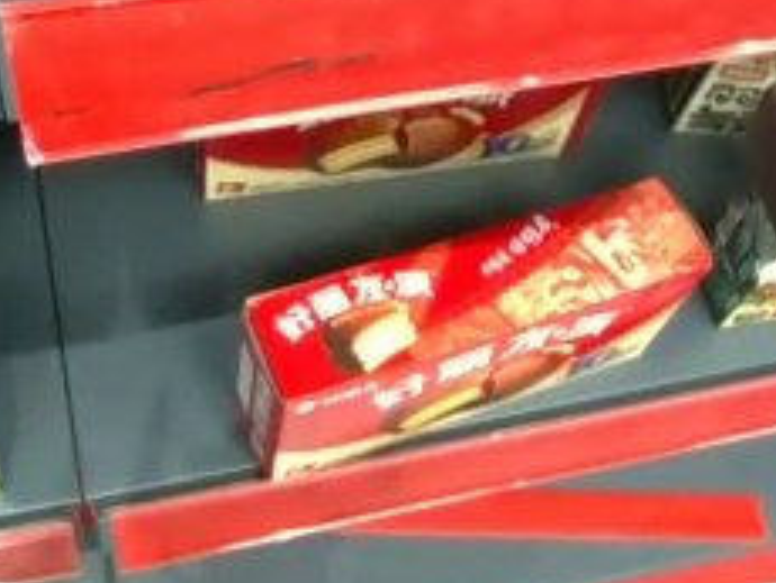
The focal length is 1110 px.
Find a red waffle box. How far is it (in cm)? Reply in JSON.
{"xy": [436, 331], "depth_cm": 53.5}
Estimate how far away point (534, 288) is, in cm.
55.3
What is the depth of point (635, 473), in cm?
96.7
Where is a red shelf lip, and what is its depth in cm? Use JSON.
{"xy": [167, 62], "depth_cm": 25.9}
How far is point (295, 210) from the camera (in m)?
0.68
